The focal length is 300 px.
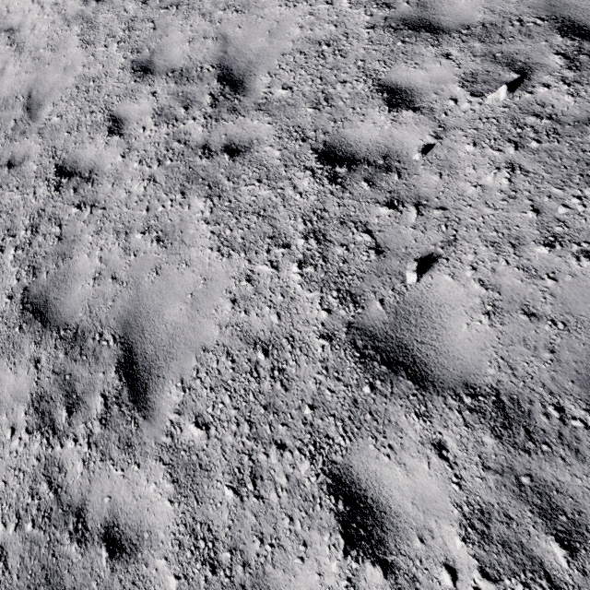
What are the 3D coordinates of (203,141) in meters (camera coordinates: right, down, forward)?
(-1.22, -2.04, 3.92)

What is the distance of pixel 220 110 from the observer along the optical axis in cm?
406

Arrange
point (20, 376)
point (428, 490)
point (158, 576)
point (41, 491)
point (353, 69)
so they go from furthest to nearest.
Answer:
point (353, 69), point (20, 376), point (41, 491), point (158, 576), point (428, 490)

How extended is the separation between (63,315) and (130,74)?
13.7 ft

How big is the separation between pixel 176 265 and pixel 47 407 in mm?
1967

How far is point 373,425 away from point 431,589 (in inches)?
38.8

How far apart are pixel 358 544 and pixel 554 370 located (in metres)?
1.85

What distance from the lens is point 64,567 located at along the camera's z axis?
247 centimetres

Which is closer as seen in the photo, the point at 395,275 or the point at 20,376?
the point at 395,275

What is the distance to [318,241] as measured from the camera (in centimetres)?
295

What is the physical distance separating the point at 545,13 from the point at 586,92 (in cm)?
125

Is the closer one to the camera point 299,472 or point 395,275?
point 299,472

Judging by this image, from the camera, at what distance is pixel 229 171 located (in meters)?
3.61

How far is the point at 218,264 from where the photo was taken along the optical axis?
124 inches

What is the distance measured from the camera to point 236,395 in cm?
262

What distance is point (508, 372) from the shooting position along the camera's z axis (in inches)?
85.3

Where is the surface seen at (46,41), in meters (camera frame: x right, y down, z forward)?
(-5.12, -5.23, 6.08)

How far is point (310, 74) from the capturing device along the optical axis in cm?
386

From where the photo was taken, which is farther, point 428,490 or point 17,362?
point 17,362

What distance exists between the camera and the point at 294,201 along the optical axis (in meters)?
3.20

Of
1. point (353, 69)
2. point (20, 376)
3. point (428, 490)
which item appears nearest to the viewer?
point (428, 490)

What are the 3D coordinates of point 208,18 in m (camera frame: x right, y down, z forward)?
(-1.42, -4.53, 4.84)

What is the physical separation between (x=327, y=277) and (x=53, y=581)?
11.3ft
